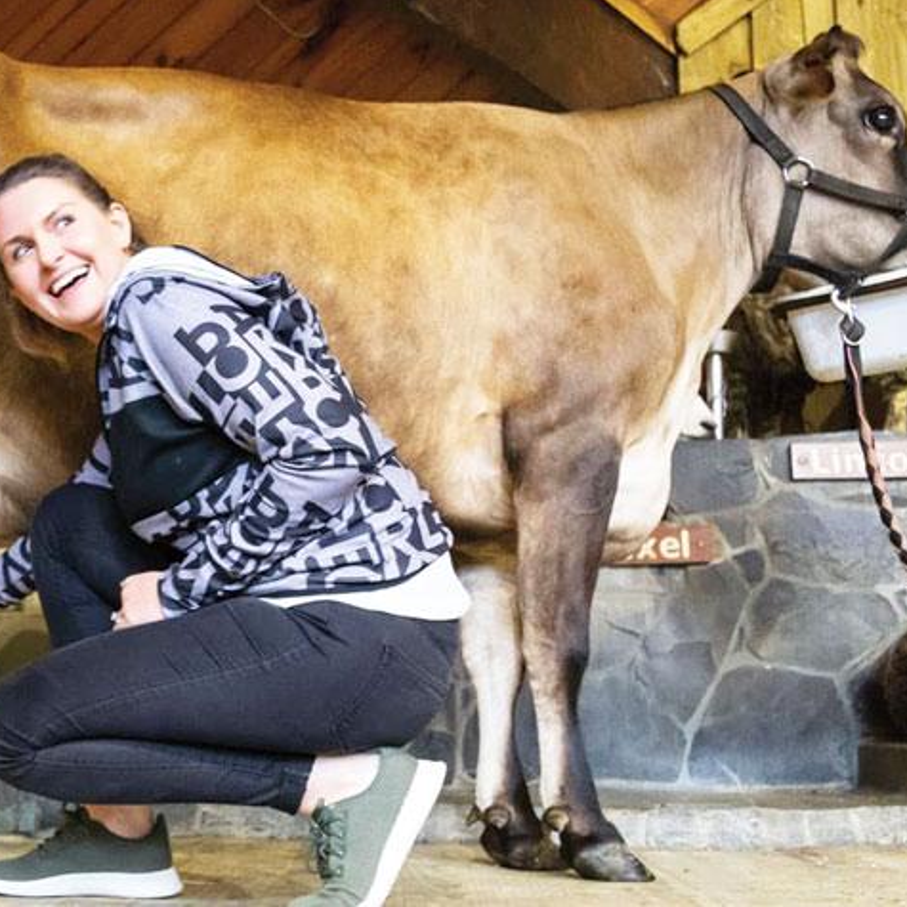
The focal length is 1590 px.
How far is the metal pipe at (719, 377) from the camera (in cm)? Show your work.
Endpoints: (724, 329), (713, 438)
Actual size ≈ 34.5 cm
Size in the image = √((724 - 713)² + (438 - 329)²) = 110 px
Distance = focal length · actual size / size in the image = 1590 · 34.5 / 110 = 498.7 cm
